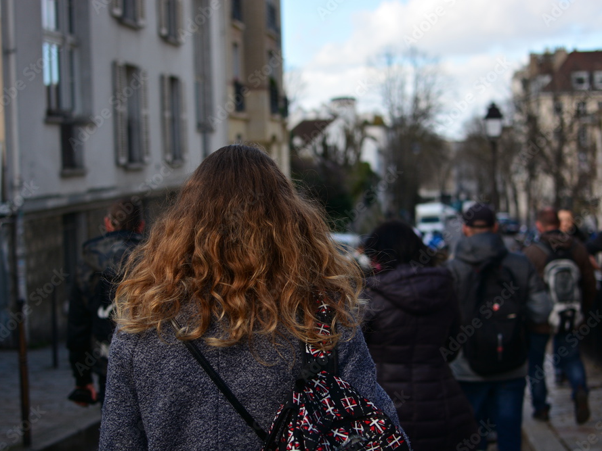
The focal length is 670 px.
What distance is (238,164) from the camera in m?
1.83

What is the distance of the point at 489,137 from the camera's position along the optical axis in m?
14.6

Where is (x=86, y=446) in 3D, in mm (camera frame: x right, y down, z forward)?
(-1894, 1953, 5906)

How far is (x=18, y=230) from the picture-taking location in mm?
10632

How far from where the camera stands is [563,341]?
19.6ft

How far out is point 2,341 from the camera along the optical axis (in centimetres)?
1025

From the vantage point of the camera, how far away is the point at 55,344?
8.71 meters

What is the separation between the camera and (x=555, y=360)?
6799mm

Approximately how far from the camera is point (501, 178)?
52504mm

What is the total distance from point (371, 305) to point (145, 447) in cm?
179

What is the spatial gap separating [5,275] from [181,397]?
9.67m

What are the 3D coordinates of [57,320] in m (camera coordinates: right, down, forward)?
(-4.47, 1.75, 12.31)

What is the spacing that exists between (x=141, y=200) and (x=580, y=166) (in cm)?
2143

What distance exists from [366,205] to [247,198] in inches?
1504

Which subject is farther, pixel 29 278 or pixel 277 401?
pixel 29 278

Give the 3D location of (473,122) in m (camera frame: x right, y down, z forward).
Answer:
(14.98, -8.93, 58.84)

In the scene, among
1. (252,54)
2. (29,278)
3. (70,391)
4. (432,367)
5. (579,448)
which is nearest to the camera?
(432,367)

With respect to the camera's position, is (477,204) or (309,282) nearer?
(309,282)

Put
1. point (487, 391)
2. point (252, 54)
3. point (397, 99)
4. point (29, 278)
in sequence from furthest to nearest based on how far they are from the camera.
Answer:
point (397, 99) > point (252, 54) > point (29, 278) > point (487, 391)

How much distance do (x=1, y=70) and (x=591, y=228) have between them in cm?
1753

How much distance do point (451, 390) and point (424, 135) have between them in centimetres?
5152

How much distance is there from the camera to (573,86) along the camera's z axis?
31.7 meters

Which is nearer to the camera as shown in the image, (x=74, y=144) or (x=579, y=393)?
(x=579, y=393)
